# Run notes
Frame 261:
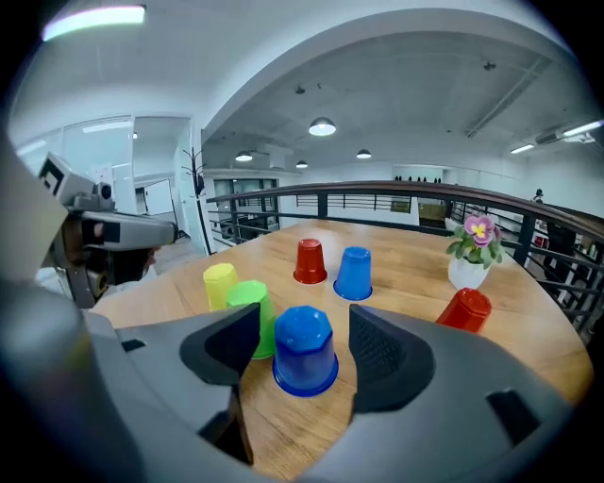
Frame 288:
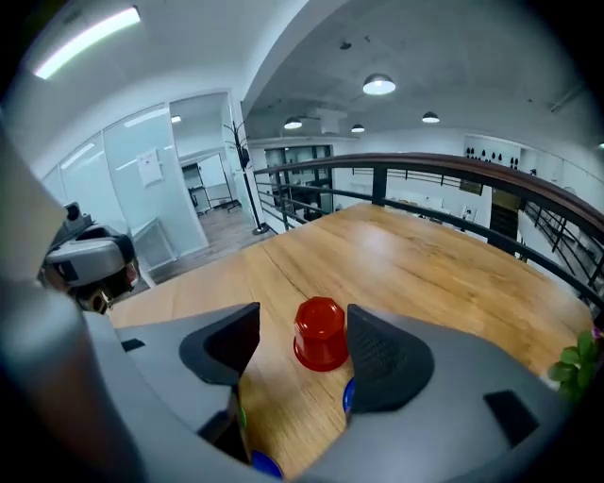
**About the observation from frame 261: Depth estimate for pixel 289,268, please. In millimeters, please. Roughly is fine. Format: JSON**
{"estimate_mm": 341}

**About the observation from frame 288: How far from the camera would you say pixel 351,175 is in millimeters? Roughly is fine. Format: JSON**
{"estimate_mm": 5951}

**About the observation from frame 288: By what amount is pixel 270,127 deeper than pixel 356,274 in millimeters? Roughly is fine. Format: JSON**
{"estimate_mm": 3986}

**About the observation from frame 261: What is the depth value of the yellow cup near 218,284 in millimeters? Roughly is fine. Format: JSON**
{"estimate_mm": 175}

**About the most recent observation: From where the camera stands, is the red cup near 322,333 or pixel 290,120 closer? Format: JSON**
{"estimate": "red cup near 322,333"}

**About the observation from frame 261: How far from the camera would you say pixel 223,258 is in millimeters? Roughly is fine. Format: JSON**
{"estimate_mm": 403}

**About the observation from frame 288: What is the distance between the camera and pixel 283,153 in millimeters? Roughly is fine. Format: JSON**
{"estimate_mm": 5434}

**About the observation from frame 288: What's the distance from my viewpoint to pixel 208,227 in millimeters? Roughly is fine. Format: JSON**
{"estimate_mm": 3010}

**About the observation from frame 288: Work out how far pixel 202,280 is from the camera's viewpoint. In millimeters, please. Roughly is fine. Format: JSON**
{"estimate_mm": 295}

